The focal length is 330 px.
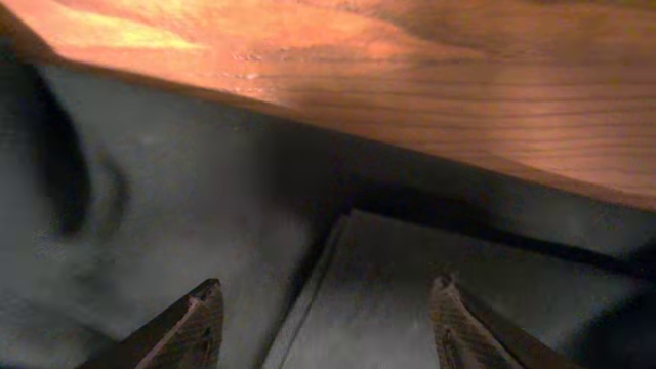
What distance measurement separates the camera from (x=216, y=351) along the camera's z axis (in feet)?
0.297

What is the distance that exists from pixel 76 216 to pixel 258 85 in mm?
82

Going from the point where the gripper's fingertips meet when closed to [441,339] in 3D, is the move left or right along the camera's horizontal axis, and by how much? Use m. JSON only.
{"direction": "right", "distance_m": 0.030}

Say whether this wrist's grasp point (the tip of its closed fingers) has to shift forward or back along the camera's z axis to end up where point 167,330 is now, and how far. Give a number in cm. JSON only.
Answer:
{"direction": "back", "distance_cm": 2.8}

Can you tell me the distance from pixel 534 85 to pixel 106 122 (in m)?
0.163

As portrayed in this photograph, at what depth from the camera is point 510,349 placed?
0.198 feet

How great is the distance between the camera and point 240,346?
0.132 metres

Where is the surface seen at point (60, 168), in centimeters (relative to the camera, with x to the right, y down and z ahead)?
(-9.4, -0.5, 11.7)

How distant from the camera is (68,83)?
0.125 m

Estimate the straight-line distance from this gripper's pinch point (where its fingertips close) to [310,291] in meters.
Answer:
0.036

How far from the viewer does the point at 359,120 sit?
12.5 centimetres

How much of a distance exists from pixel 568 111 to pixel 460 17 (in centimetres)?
5.3

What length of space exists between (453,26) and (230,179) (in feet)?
0.332

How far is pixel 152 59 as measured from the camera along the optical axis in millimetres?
126

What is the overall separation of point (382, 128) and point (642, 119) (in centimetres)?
9.6

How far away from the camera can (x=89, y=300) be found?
0.415ft

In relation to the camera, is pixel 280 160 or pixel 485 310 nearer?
pixel 485 310

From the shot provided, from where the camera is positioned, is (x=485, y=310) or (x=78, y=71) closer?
(x=485, y=310)

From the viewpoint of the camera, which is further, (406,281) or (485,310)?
(406,281)

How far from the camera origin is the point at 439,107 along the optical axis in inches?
4.88

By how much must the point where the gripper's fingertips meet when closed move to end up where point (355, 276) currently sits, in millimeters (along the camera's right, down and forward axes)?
(12, 1, 33)

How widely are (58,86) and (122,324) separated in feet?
0.311

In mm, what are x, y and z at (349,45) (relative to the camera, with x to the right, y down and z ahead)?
(9, -51, 123)

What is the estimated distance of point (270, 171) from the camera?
12.7 centimetres

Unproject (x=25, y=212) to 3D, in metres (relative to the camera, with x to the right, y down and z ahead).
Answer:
(-0.101, 0.010, 0.111)
